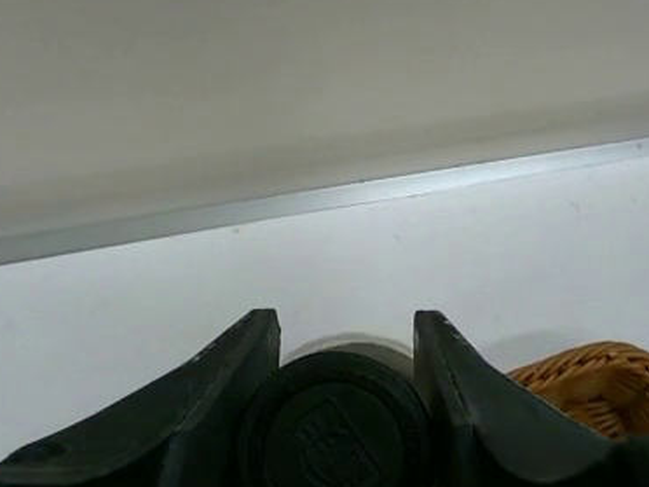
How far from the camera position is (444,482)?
0.095 meters

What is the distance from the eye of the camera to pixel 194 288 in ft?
1.585

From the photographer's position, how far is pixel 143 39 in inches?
15.32

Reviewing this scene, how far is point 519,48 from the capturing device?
17.31 inches

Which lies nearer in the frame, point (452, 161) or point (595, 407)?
point (595, 407)

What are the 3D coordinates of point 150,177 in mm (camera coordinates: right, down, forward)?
(-125, -48, 503)

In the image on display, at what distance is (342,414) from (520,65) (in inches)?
15.92

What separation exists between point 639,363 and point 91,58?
35.2 centimetres

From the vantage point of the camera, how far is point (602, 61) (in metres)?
0.465

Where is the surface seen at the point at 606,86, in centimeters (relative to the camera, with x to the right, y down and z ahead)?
(20.8, -11.6, 49.1)

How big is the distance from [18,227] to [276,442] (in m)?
0.474

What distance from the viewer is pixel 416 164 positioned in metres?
0.532

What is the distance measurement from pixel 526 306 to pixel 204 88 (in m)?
0.254

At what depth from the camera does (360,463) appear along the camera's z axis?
10.0 cm

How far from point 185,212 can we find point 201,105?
0.337 feet

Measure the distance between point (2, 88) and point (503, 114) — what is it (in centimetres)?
33.5

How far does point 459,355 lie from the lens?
0.111 m

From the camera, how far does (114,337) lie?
0.468 metres

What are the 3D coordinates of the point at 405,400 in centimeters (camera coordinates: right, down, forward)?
(1.2, 2.4, 10.3)

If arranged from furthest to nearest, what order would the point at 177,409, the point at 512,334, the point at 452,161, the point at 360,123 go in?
1. the point at 452,161
2. the point at 360,123
3. the point at 512,334
4. the point at 177,409

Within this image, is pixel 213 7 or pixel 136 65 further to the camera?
pixel 136 65

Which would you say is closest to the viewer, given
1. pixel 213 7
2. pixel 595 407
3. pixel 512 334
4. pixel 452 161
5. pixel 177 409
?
pixel 177 409

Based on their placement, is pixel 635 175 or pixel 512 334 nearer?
pixel 512 334
